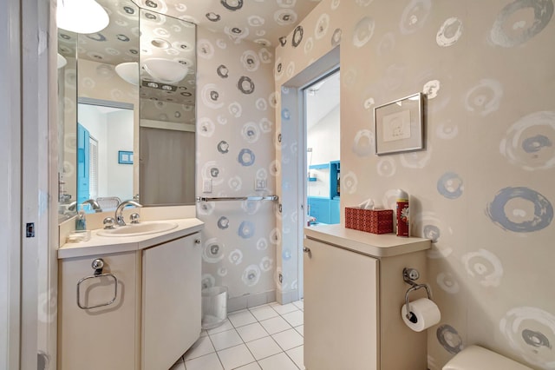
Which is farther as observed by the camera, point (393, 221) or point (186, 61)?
point (186, 61)

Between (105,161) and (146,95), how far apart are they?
58cm

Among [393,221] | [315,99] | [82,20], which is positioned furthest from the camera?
[315,99]

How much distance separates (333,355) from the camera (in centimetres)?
116

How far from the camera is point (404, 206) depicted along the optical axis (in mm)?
1106

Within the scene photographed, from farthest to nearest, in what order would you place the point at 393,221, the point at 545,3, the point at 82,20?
the point at 82,20 > the point at 393,221 > the point at 545,3

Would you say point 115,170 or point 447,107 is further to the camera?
point 115,170

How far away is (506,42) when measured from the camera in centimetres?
84

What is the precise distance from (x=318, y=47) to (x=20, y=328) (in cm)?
212

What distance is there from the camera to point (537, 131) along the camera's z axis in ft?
2.55

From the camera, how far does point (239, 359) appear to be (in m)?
1.53

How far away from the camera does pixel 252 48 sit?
2.22 meters

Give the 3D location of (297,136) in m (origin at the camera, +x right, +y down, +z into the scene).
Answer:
(0.19, -0.45, 2.27)

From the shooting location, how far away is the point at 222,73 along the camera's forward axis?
209 centimetres

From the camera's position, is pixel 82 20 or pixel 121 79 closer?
pixel 82 20

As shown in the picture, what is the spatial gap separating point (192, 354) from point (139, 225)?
2.96 feet

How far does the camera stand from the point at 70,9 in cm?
137

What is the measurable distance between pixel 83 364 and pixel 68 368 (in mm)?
52

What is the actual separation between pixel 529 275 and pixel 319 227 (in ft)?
2.65

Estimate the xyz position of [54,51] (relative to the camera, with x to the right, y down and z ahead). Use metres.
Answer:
(-0.98, -0.58, 1.07)

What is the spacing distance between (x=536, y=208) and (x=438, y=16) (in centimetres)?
84

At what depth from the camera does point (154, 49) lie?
188cm

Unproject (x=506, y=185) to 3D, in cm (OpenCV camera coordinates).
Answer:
(79, 0, 85)
